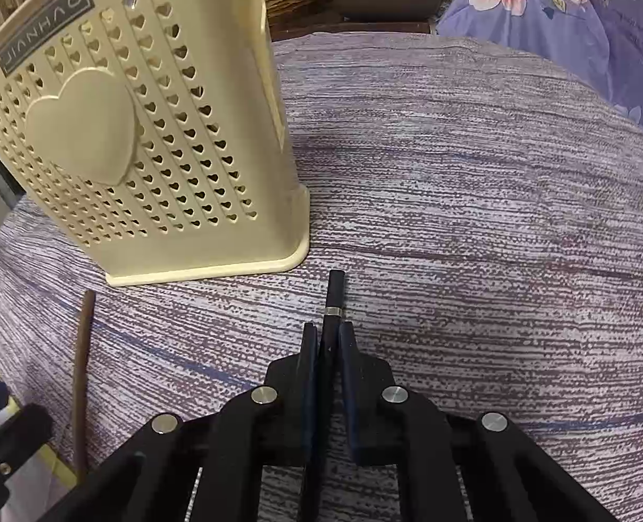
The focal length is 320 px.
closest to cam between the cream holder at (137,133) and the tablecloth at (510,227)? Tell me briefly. Looks like the cream holder.
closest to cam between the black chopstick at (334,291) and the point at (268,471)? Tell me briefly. Looks like the point at (268,471).
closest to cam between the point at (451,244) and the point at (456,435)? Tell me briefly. Looks like the point at (456,435).
